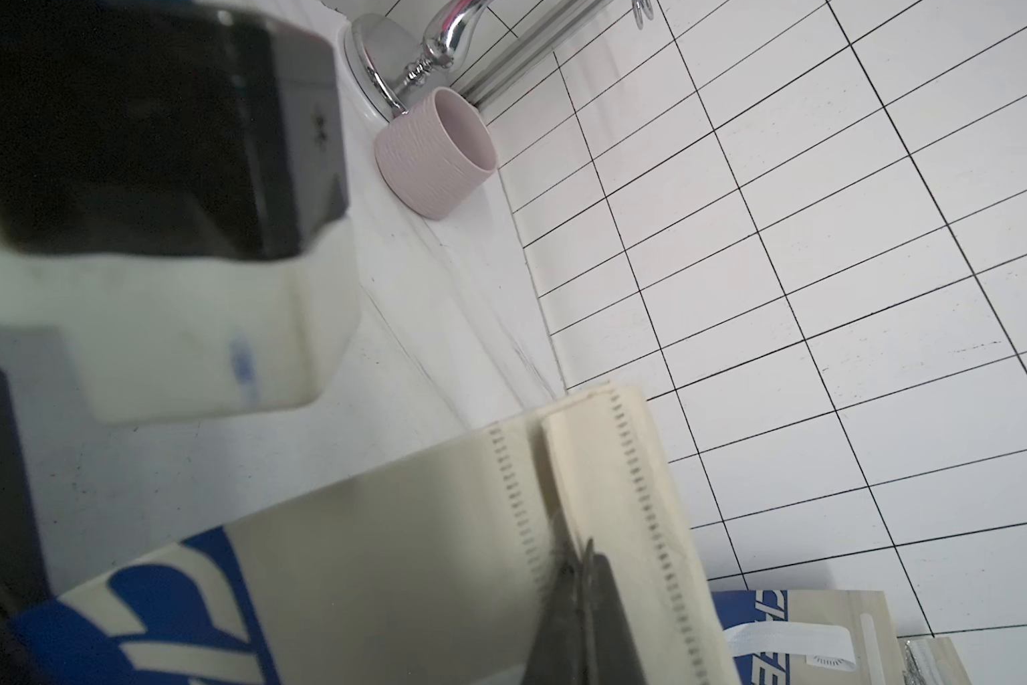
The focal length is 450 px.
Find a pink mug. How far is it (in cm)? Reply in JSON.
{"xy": [436, 155], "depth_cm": 43.3}
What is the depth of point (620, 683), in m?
0.062
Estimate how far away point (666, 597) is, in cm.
8.4
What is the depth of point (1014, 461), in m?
0.417
